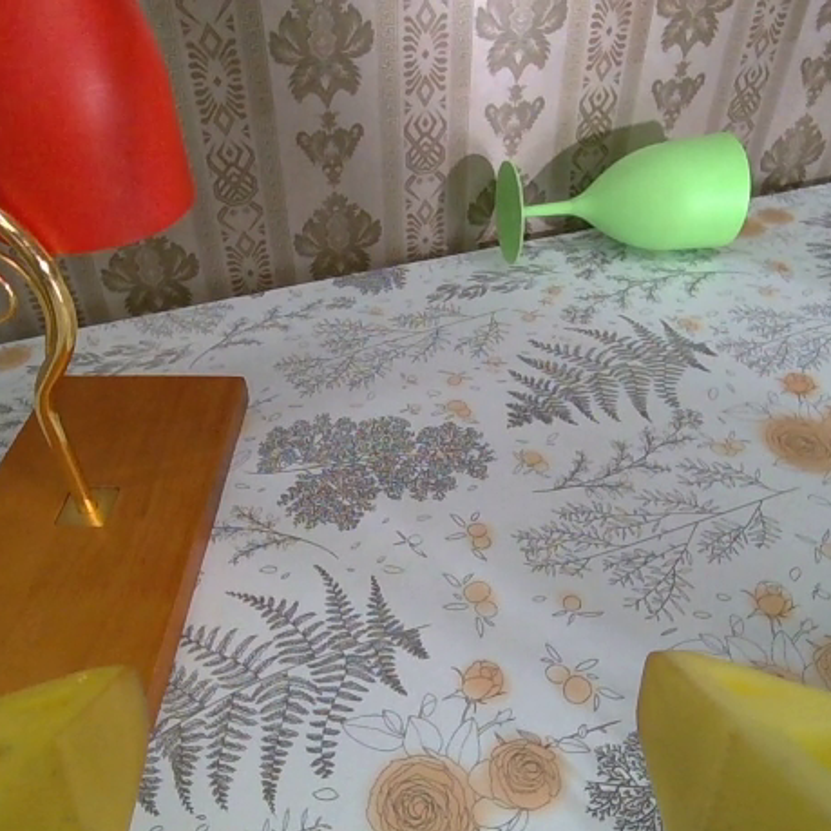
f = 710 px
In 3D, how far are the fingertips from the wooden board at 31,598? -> The fingertips are 273 millimeters from the wooden board at 31,598.
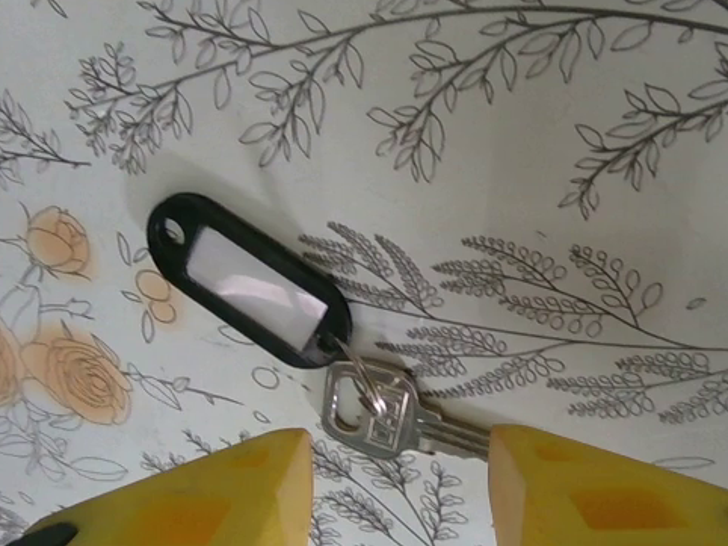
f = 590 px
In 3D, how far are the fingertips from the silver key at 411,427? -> The fingertips are 28 millimeters from the silver key at 411,427.
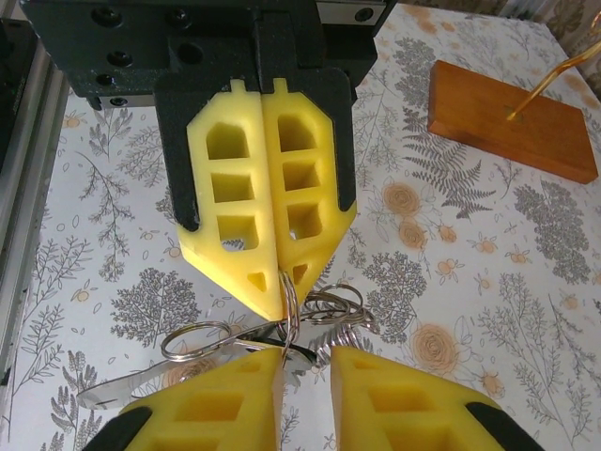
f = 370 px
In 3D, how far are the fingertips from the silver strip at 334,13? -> The fingertips are 105 millimeters from the silver strip at 334,13.
